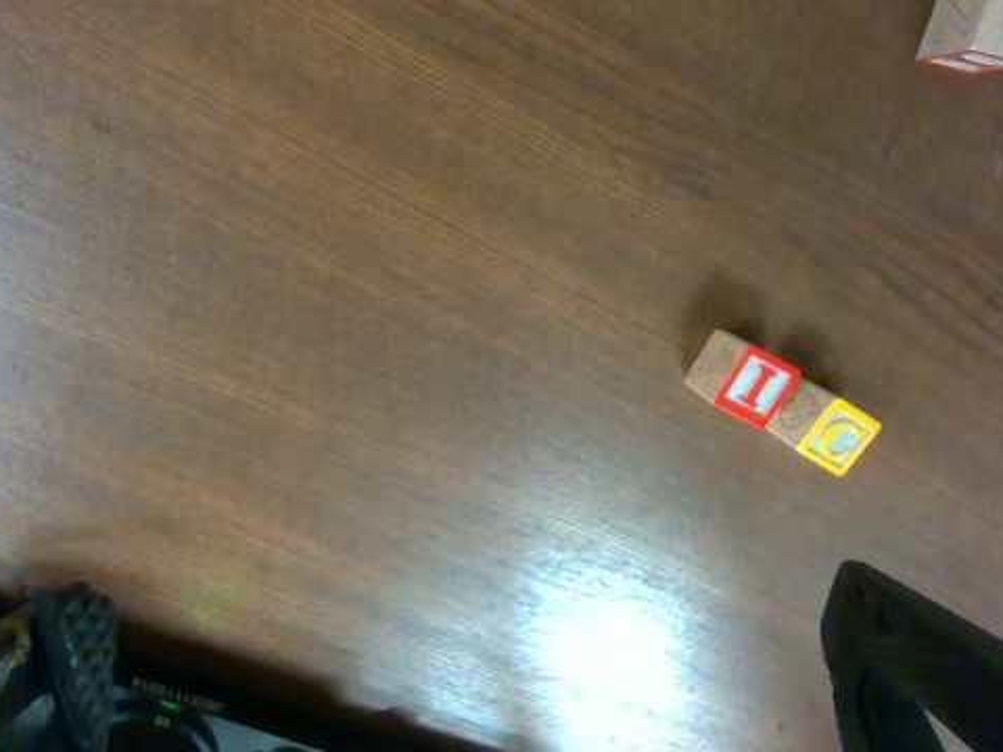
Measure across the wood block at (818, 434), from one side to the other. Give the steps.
Actual size: about 3.0 cm
Edge pixels: (804, 456), (842, 399)
Apparent size = sqrt((842 - 804)^2 + (456 - 399)^2) = 69 px
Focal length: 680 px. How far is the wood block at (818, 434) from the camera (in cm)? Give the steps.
Distance = focal length * actual size / apparent size = 680 * 3.0 / 69 = 29.6 cm
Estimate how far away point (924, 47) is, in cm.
28.2
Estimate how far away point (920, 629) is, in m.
0.075
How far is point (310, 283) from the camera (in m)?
0.292
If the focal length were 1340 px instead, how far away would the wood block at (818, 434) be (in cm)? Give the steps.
Distance = focal length * actual size / apparent size = 1340 * 3.0 / 69 = 58.3 cm
